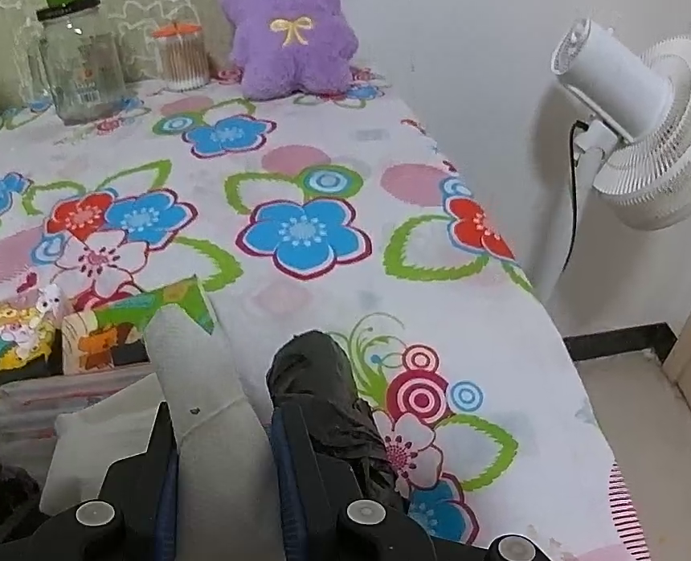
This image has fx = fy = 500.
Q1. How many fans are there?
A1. There is one fan.

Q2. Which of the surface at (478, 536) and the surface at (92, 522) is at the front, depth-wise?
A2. The surface at (92, 522)

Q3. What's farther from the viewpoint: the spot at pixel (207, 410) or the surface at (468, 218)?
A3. The surface at (468, 218)

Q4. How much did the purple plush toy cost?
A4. Can't tell from the photo.

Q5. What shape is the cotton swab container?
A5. The cotton swab container is roughly cylindrical.

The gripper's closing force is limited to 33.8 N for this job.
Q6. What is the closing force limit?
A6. 33.8 N

